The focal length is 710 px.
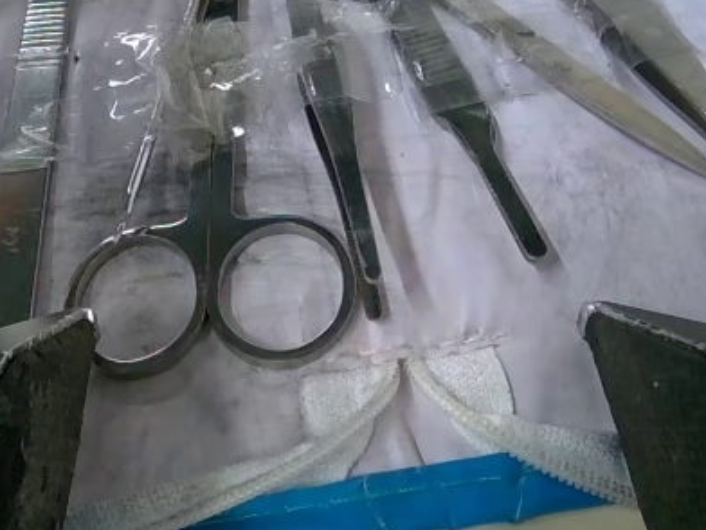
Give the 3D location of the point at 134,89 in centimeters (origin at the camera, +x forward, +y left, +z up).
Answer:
(13.3, 4.2, 3.4)

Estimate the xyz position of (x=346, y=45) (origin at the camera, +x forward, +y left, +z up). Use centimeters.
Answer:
(13.9, 0.2, 4.3)

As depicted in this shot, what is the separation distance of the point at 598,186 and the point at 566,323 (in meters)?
0.027

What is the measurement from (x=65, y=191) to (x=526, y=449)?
0.086 meters

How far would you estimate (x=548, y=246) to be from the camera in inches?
4.51

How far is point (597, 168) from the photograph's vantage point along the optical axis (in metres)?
0.123

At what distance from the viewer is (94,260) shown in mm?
110

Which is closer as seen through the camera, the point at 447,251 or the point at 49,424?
the point at 49,424

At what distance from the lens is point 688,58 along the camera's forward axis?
0.137m

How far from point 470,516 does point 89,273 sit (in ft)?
0.220

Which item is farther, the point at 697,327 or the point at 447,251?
the point at 447,251

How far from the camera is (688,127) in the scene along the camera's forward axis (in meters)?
0.127

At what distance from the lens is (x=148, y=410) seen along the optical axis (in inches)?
3.87

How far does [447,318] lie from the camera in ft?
0.352

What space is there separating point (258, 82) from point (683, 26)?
82 millimetres

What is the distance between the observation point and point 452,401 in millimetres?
98

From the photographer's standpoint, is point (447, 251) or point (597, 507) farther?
point (447, 251)

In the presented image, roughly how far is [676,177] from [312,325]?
0.065 m

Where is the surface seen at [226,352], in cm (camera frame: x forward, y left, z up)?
(10.3, 1.9, -1.3)

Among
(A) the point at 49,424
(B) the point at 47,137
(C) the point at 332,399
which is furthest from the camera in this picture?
(B) the point at 47,137

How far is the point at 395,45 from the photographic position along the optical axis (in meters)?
0.140

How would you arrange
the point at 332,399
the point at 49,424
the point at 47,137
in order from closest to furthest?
1. the point at 49,424
2. the point at 332,399
3. the point at 47,137
